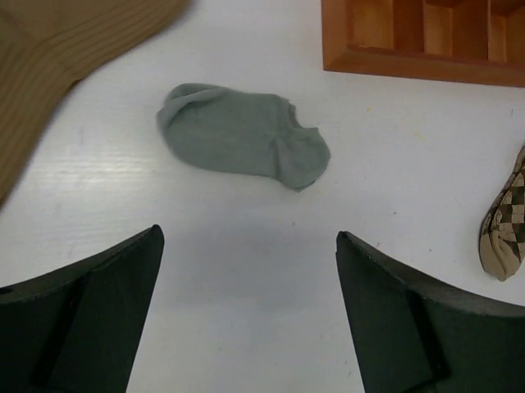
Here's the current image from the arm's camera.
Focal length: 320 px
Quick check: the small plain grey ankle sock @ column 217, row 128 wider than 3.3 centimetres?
Yes
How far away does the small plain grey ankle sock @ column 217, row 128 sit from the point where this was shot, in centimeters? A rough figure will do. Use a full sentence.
The camera is separated from the small plain grey ankle sock @ column 217, row 128 by 30 centimetres.
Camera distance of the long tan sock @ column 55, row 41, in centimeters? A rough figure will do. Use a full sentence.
The long tan sock @ column 55, row 41 sits 26 centimetres from the camera.
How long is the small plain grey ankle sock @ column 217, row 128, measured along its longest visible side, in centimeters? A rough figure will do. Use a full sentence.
Taking its longest dimension, the small plain grey ankle sock @ column 217, row 128 measures about 17 centimetres.
